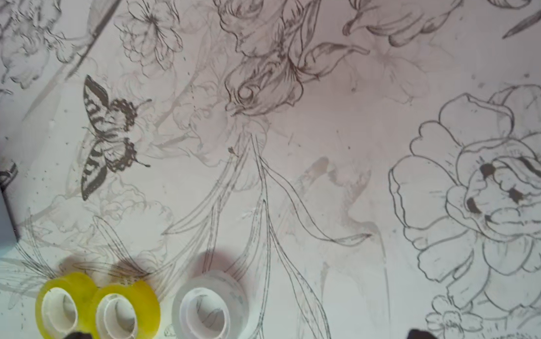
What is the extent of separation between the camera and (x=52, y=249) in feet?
0.862

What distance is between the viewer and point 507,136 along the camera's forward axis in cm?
18.1

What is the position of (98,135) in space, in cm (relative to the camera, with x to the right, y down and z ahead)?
(-13.7, -2.5, 25.2)

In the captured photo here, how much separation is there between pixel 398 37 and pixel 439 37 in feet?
0.070

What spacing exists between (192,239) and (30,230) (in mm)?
155

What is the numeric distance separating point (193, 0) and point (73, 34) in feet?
0.365

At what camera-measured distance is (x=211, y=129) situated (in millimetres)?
226

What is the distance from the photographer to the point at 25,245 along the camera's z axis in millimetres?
271

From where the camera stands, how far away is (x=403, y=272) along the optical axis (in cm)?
19.3

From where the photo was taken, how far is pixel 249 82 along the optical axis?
8.61 inches

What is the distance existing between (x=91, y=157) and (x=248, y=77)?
5.52 inches

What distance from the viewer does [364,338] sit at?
198 mm

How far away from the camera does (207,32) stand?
227 millimetres

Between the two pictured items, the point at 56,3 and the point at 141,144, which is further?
the point at 56,3

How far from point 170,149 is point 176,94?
37 mm

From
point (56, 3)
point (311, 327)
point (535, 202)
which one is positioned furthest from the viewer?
point (56, 3)

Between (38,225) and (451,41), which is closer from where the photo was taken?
(451,41)

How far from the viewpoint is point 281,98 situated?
21.3cm

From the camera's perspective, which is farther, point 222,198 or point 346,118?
point 222,198

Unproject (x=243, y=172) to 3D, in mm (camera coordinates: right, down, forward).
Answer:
(-19, 2, 220)

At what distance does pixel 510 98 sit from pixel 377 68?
0.068 meters

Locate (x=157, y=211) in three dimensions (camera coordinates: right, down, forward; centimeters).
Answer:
(-8.4, 2.9, 23.7)

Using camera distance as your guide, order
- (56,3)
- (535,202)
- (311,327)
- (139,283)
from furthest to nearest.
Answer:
1. (56,3)
2. (139,283)
3. (311,327)
4. (535,202)
